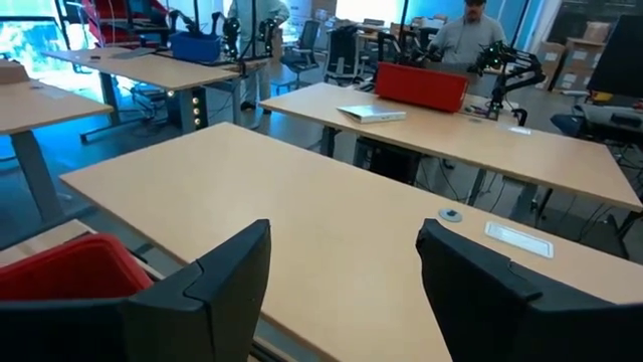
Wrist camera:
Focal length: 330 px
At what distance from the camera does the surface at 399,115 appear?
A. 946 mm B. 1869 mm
B
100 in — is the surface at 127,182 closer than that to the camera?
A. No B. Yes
B
